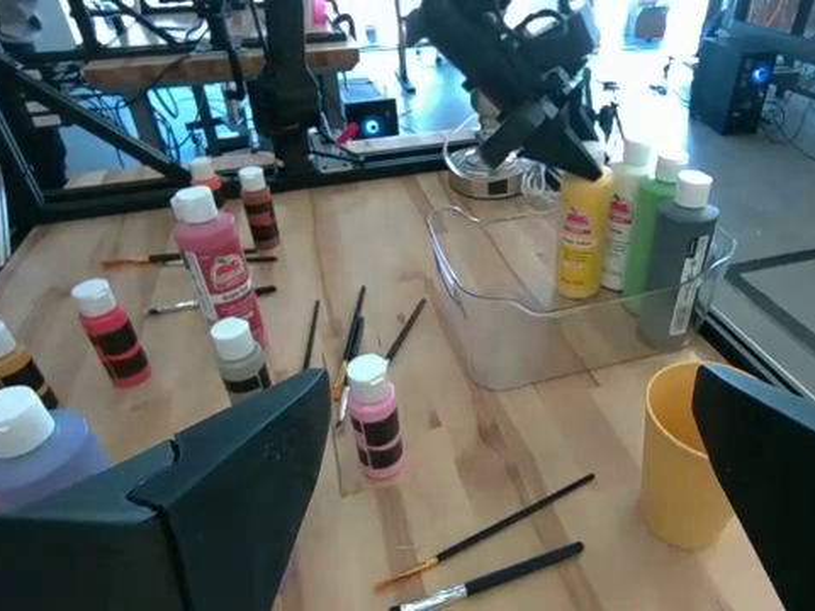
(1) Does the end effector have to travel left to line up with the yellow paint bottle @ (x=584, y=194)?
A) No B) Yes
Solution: A
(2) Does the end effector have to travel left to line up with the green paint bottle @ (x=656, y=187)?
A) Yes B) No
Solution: B
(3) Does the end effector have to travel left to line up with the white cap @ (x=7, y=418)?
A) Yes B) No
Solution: A
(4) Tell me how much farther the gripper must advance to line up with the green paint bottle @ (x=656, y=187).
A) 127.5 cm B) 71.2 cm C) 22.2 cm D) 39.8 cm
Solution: D
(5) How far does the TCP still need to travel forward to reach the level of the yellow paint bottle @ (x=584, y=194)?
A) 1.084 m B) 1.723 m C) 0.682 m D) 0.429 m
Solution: D
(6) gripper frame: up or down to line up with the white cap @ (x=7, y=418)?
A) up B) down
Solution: B
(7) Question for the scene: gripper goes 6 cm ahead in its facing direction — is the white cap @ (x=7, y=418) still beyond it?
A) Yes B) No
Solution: A
